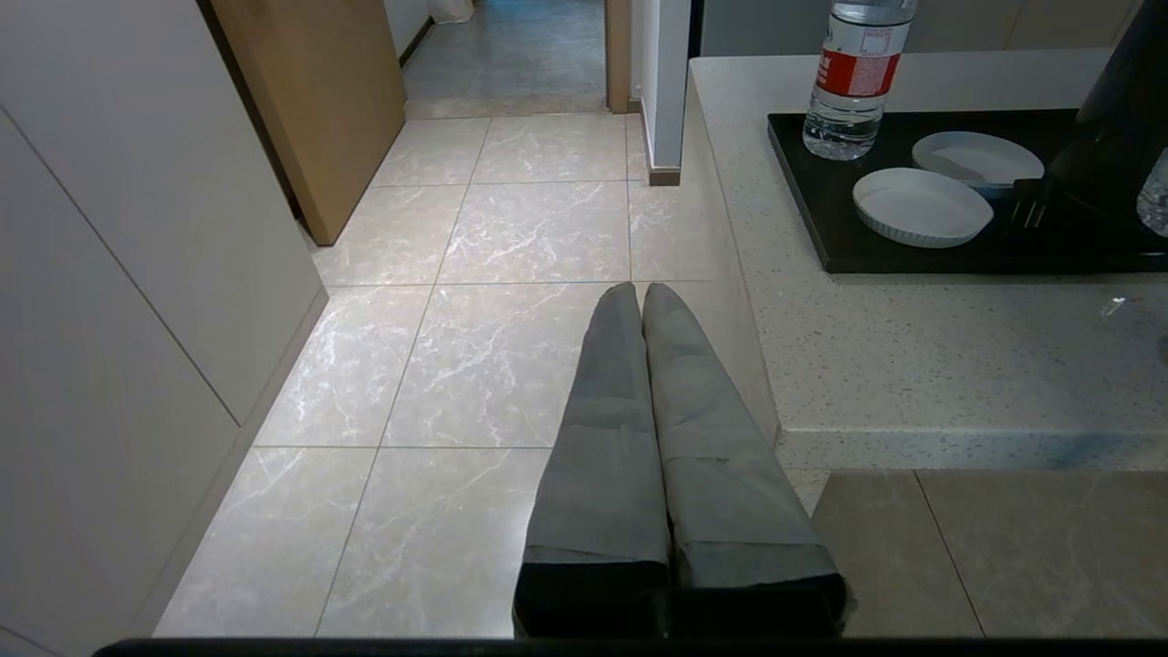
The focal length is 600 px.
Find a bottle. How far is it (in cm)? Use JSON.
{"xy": [849, 78], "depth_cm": 50.9}
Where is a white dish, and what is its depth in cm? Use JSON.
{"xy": [918, 206], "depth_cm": 48.8}
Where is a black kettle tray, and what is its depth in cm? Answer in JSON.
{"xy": [1080, 245], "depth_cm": 45.4}
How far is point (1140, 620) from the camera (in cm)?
104.1
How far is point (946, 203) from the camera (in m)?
0.486
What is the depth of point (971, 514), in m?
1.185
